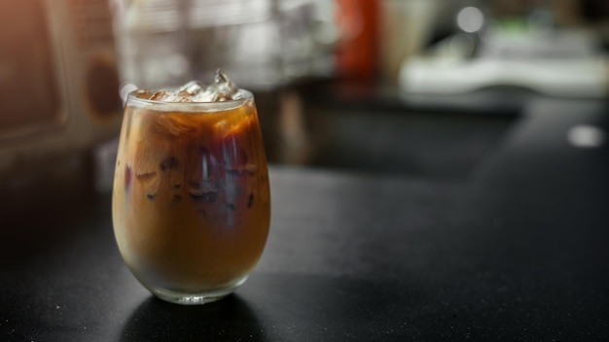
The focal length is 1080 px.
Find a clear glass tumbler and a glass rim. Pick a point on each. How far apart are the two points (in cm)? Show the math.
Clear glass tumbler: pixel (190, 196), depth ≈ 60.0 cm
Glass rim: pixel (186, 105), depth ≈ 60.0 cm
Difference across the image ≈ 5.1 cm
Depth difference = 60.0 − 60.0 = 0.0 cm
Distance = √(difference across the image² + depth difference²) = √(5.1² + 0.0²) = 5.1 cm
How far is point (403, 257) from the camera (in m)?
0.72
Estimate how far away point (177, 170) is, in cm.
59.9
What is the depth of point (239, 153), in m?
0.61
